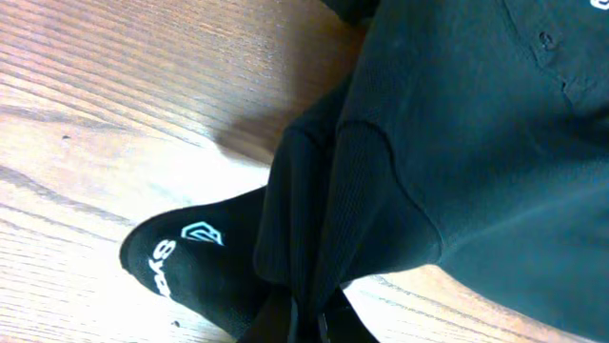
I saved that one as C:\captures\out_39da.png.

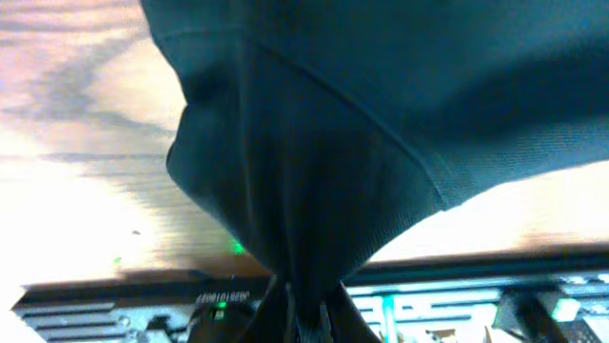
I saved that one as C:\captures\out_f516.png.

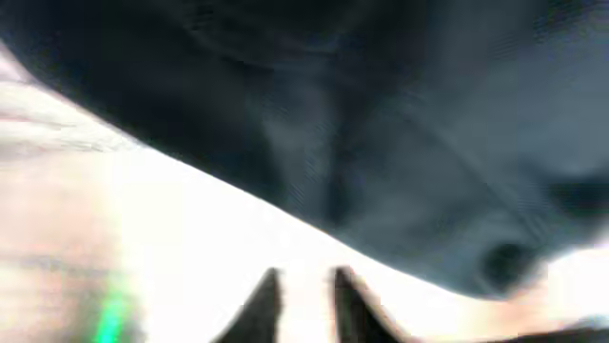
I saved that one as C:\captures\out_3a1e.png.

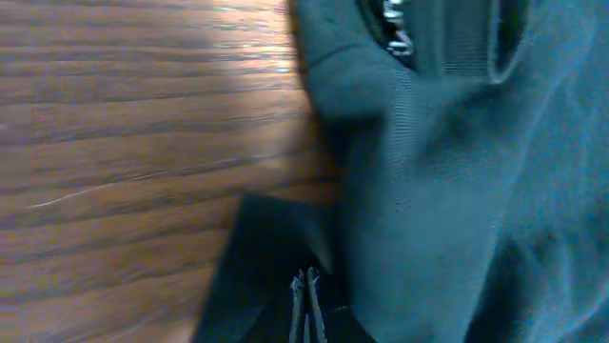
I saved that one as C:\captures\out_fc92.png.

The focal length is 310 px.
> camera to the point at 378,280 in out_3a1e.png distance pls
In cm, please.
Its depth is about 17.1cm.
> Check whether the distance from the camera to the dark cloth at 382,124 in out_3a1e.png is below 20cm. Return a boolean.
True
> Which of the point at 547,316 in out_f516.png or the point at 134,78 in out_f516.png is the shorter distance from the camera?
Going with the point at 134,78 in out_f516.png.
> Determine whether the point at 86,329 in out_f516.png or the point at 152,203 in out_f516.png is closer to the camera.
Pretty sure it's the point at 152,203 in out_f516.png.
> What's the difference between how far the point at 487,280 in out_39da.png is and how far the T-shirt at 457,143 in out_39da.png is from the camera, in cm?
My estimate is 4.3cm.
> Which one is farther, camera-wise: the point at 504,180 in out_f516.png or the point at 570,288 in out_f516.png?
The point at 570,288 in out_f516.png lies farther out.
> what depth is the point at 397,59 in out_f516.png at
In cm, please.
16.5cm or so.
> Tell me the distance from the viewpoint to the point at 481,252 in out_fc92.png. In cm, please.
It's 13.2cm away.
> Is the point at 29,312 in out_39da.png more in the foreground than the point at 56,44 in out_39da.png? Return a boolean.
False
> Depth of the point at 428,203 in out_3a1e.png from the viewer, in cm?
12.2cm.
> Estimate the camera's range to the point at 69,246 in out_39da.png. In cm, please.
Somewhere near 23.0cm.
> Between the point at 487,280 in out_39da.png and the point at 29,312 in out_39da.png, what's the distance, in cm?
Estimated: 36.2cm.
